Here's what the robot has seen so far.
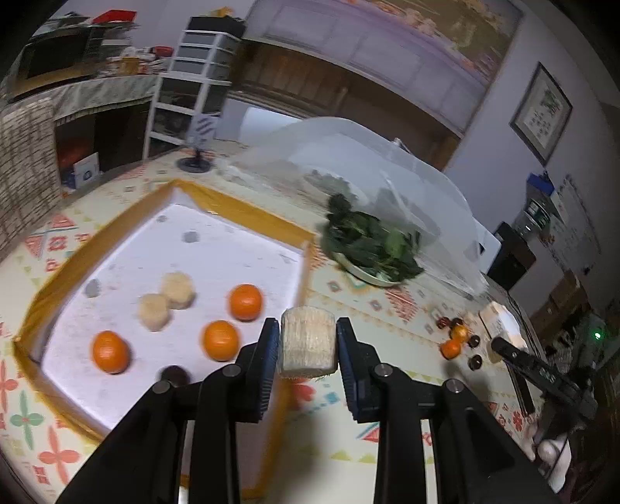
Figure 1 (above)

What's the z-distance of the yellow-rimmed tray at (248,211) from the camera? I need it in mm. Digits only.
323
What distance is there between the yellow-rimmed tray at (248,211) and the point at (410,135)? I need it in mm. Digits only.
1420
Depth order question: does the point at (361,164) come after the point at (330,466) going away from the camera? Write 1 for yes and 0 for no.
1
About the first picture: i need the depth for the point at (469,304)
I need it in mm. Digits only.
499
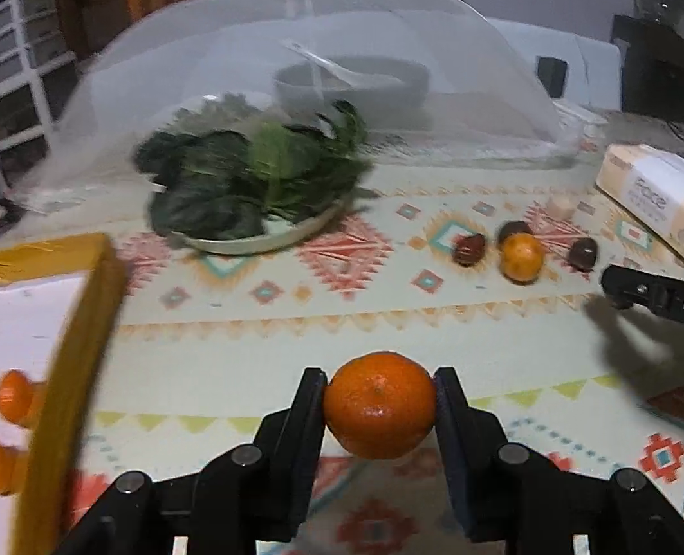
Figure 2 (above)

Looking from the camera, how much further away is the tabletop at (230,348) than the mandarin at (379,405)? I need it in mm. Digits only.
136
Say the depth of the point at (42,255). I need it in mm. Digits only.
277
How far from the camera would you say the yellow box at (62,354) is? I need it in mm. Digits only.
190
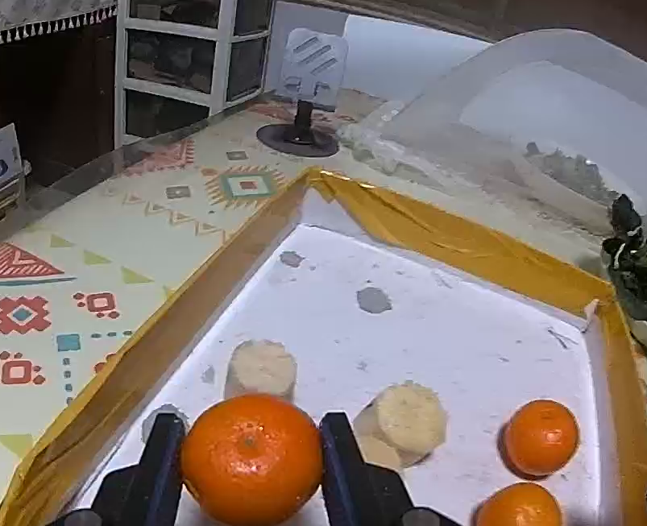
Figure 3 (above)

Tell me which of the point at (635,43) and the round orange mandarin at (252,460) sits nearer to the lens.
round orange mandarin at (252,460)
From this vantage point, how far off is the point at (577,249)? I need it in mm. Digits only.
431
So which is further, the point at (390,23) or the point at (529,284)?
point at (390,23)
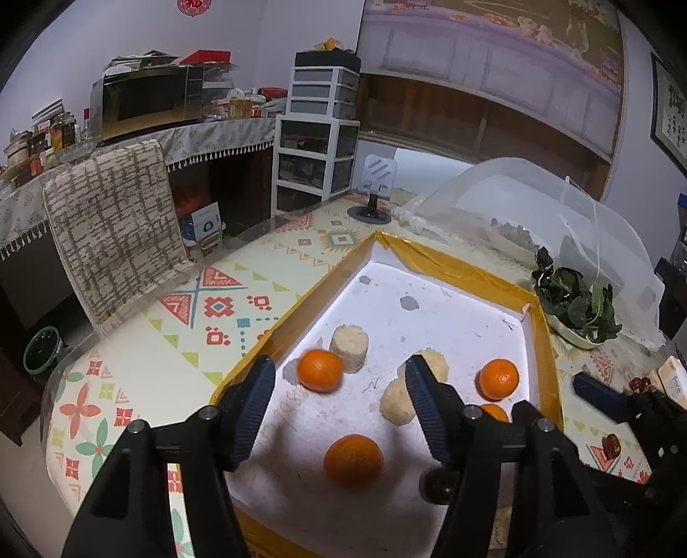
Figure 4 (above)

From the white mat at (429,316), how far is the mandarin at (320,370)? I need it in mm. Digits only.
146
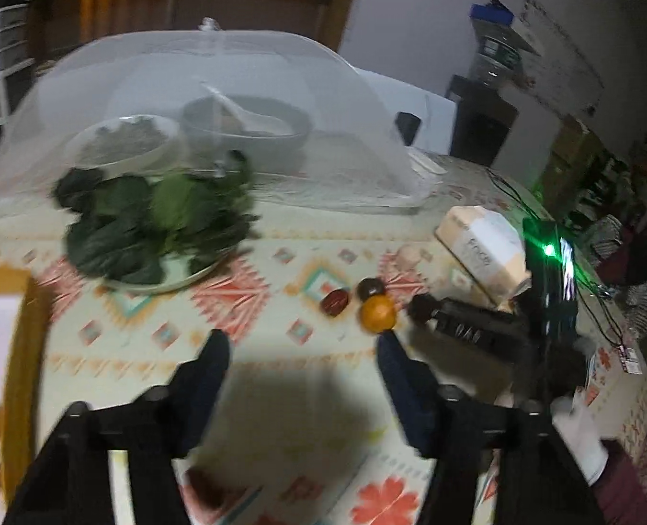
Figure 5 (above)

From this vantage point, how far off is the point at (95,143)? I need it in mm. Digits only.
335
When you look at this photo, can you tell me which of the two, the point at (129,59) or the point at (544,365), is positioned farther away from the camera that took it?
point at (129,59)
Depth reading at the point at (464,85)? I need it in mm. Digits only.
1234
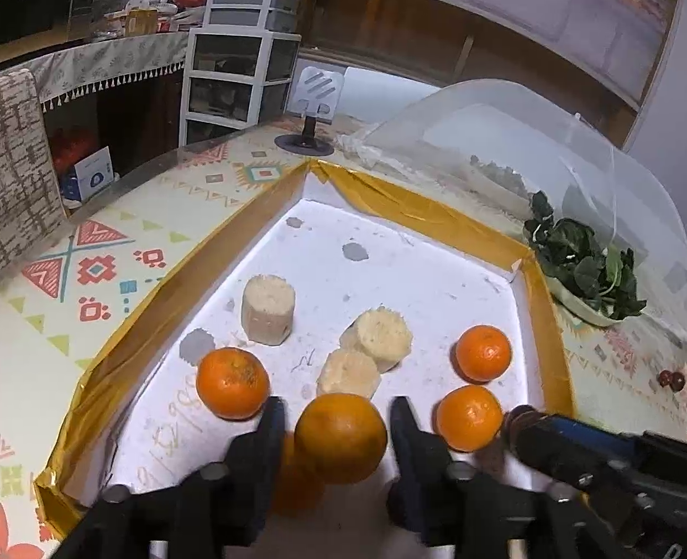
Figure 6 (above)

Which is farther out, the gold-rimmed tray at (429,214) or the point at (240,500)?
gold-rimmed tray at (429,214)
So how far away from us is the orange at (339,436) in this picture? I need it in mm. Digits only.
102
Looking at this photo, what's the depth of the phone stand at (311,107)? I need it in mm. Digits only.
394
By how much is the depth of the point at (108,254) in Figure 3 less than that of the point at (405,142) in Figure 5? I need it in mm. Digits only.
278
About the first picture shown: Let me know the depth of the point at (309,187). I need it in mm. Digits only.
500
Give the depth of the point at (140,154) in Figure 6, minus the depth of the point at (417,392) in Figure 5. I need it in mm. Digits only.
1270
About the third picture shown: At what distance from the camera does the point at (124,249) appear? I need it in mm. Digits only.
290
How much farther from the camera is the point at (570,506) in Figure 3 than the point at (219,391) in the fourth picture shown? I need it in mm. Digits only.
68
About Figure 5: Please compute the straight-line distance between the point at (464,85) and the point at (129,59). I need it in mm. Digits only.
1555
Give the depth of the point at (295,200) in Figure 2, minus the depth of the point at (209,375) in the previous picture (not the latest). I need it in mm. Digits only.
215
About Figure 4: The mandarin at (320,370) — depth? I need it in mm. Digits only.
170
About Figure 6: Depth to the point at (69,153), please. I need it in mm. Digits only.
905
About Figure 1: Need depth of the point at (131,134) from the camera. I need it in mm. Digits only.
1044
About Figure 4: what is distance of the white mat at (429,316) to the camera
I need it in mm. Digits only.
267
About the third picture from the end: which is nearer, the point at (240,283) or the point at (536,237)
point at (240,283)
